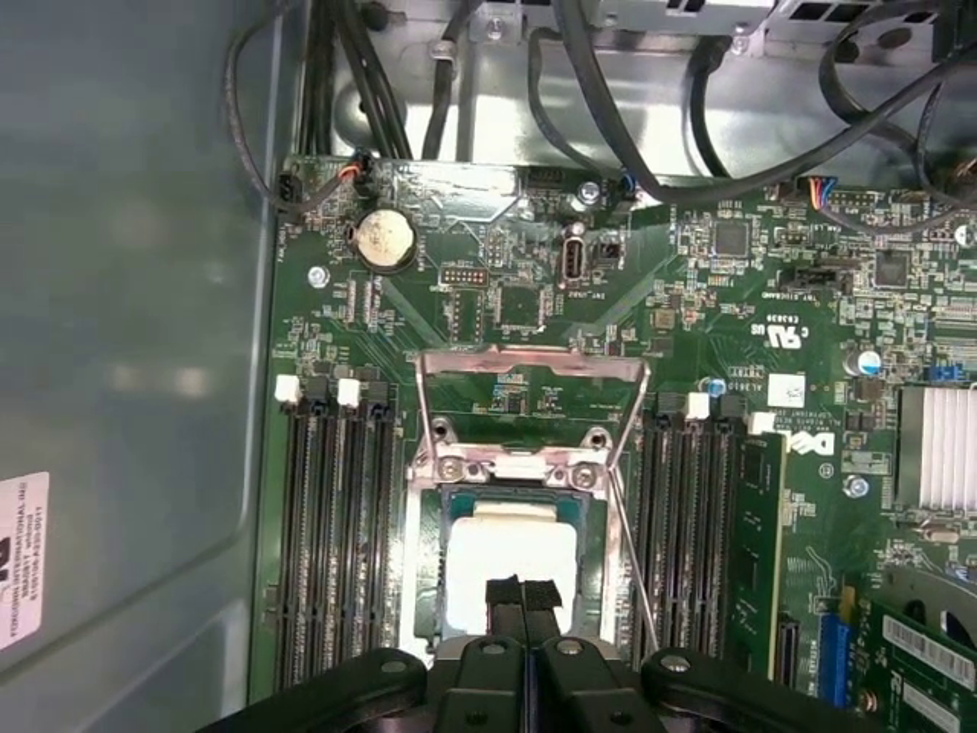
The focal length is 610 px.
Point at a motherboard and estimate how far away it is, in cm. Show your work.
Position in the image: (541, 373)
Opposite edges: (265, 427), (965, 460)
Size in the image = √((965 − 265)² + (460 − 427)²) = 701 px
Real size ≈ 24.3 cm
Depth = focal length × real size / size in the image = 610 × 24.3 / 701 = 21.1 cm
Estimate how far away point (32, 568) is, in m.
0.11
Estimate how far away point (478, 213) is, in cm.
21.7
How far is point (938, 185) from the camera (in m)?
0.21
